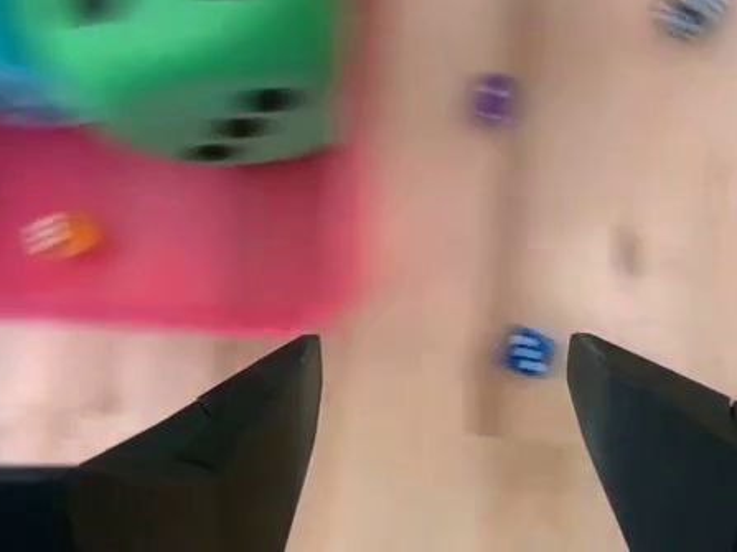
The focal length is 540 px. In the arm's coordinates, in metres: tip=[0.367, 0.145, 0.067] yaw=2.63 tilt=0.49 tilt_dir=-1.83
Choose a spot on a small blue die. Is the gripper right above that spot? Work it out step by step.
Small blue die: pixel (526, 355)
Going straight down, the gripper lands at: (460, 343)
Error right in the picture ≈ 0.021 m
Error up in the picture ≈ -0.003 m
Picture right, in the arm's axes = (cos(yaw), sin(yaw)) = (cos(2.63), sin(2.63)) = (-0.872, 0.490)
Picture up, in the arm's axes = (-sin(yaw), cos(yaw)) = (-0.490, -0.872)
Move = error right × picture right + error up × picture up = 0.021 × (-0.872, 0.490) + (-0.003) × (-0.490, -0.872) = (-0.017, 0.013) m
Goal = tip + move = (0.367, 0.145) + (-0.017, 0.013) = (0.350, 0.158) m
Length of the move = √((-0.017)² + 0.013²) = 0.021 m
Lined up (within 0.02 m)? 0.021 ≥ 0.02, so no
